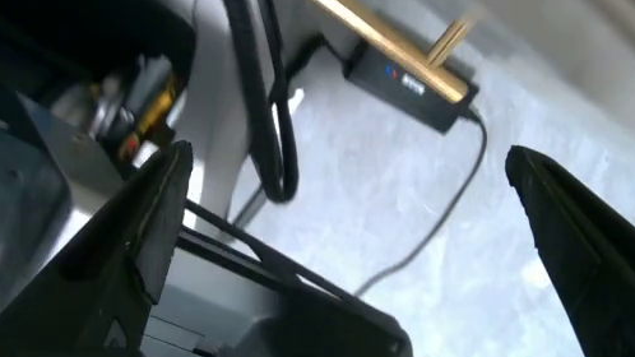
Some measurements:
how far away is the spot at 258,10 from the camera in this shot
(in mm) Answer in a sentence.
The spot at 258,10 is at a depth of 384 mm.

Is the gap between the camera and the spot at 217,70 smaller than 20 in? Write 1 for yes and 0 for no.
1

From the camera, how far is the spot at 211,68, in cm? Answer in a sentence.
From the lens, the spot at 211,68 is about 40.4 cm away.

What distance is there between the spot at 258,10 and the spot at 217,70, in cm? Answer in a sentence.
From the spot at 258,10 to the spot at 217,70 it is 6.9 cm.

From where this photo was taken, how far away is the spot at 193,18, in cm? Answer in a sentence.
The camera sees the spot at 193,18 at a depth of 37.6 cm.

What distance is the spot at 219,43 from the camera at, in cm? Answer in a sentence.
In this image, the depth of the spot at 219,43 is roughly 39.1 cm.

